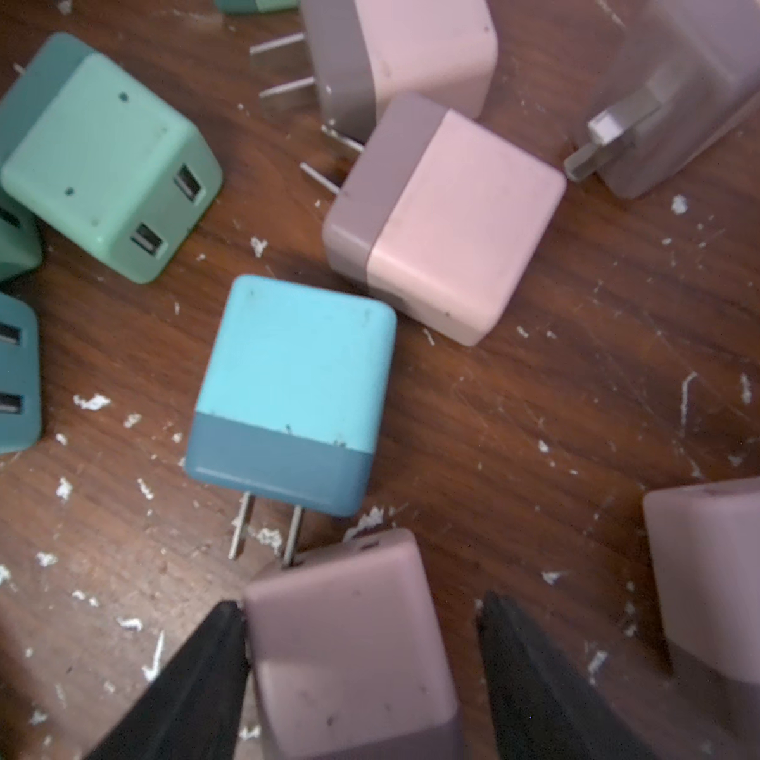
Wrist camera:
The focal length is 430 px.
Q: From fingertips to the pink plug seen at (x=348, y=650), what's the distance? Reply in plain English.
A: Straight-line range from the fingertips to the pink plug seen at (x=348, y=650): 0.7 cm.
